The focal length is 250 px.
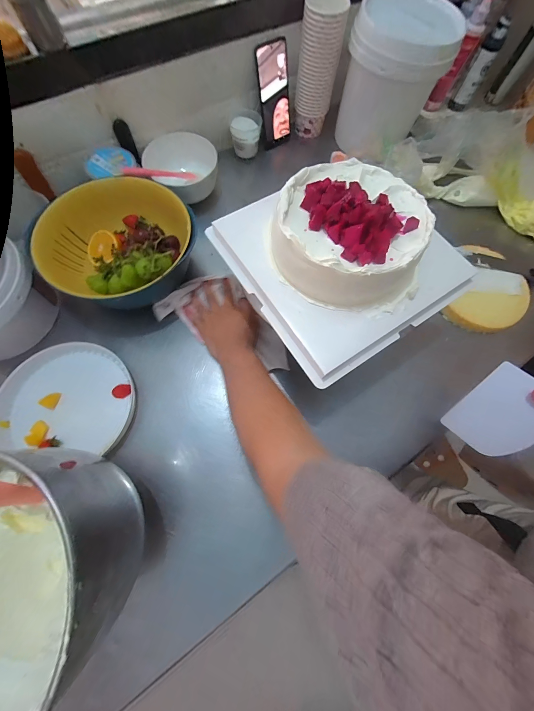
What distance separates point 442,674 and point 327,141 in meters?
0.898

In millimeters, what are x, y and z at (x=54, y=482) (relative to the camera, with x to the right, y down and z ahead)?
(-217, 130, 255)

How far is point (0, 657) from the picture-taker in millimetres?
239

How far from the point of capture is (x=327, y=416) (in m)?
0.419

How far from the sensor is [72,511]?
24.2cm

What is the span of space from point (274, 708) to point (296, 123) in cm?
177.0

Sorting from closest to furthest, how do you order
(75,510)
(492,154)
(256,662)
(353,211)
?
1. (75,510)
2. (353,211)
3. (492,154)
4. (256,662)

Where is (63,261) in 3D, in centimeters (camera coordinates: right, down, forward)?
(-36.0, -16.7, 44.2)

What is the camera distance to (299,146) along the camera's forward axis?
64.2 centimetres

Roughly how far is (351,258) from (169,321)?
33.9 cm

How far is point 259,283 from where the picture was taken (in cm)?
33.9

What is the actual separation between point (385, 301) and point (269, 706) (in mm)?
1351

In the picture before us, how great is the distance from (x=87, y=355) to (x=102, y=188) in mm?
298

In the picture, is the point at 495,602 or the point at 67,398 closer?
the point at 495,602

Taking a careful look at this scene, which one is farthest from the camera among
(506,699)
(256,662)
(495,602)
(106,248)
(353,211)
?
(256,662)

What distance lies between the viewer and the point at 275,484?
0.746ft

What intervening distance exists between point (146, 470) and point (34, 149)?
23.08 inches

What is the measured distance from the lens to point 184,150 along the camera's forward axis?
0.532 m

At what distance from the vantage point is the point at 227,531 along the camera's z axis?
366mm

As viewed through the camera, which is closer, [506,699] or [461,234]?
[506,699]

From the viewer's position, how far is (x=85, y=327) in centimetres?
46.8

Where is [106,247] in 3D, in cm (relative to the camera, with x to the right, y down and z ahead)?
(-29.3, -19.7, 45.6)

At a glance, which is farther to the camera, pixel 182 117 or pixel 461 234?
pixel 461 234
